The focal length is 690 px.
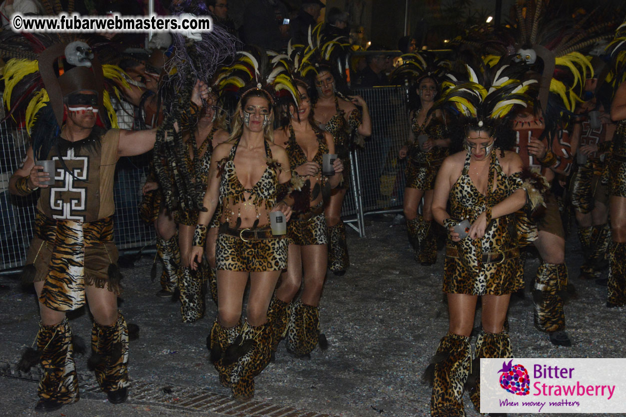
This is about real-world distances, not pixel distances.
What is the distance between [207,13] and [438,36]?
1309 centimetres

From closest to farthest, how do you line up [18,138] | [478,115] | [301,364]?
[478,115]
[301,364]
[18,138]

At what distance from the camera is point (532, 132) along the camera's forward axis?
5840 millimetres

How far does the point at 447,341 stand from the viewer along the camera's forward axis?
471cm

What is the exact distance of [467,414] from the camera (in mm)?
4809

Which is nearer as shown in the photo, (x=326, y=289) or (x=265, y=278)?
(x=265, y=278)

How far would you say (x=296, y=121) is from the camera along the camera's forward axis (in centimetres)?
624

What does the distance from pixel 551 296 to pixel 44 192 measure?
14.2 ft

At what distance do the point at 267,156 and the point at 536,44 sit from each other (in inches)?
102

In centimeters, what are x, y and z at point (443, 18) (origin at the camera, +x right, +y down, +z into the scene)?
(347, -504, 1820)

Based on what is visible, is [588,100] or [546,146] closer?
[546,146]

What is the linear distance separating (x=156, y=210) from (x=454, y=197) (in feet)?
12.5

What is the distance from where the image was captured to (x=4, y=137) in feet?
25.3

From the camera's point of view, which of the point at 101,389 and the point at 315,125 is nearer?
the point at 101,389

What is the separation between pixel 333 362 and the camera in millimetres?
5820

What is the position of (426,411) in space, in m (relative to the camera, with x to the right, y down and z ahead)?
(0.82, 1.46, 4.92)

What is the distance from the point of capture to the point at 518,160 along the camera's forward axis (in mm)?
4875

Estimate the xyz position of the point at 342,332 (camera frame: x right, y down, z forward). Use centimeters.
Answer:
(28, 118, 650)

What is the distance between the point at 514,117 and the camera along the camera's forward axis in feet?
16.2

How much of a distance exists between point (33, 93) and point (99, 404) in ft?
7.55

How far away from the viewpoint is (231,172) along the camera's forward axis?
5.05 meters

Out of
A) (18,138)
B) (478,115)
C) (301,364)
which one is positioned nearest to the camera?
(478,115)

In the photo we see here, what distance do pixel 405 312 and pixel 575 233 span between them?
4.56 meters
